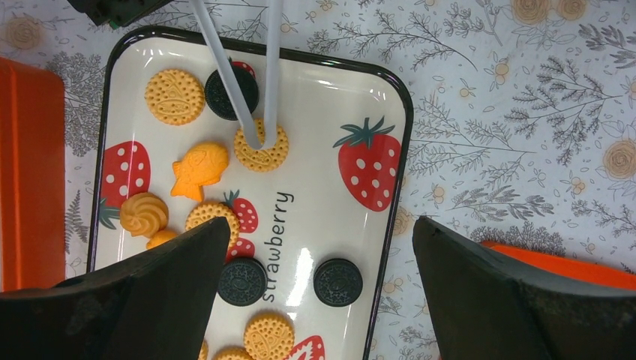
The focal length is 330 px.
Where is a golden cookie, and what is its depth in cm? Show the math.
Position in the image: (173, 95)
Opposite edges: (145, 97), (203, 97)
Size in pixels = 203 − 145 = 58 px
Physical size ≈ 4.9 cm
Distance = focal length × physical size / size in pixels = 330 × 4.9 / 58 = 27.9 cm
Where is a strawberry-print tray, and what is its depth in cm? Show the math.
Position in the image: (321, 202)
Opposite edges: (96, 176), (392, 230)
Size in pixels = √((392 − 96)² + (230 − 176)²) = 301 px
Physical size ≈ 26.7 cm
Distance = focal length × physical size / size in pixels = 330 × 26.7 / 301 = 29.3 cm
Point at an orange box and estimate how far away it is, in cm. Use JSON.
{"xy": [31, 86], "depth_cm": 25.0}
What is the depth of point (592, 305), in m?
0.050
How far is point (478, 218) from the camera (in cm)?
32.1
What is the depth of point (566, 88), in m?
0.313
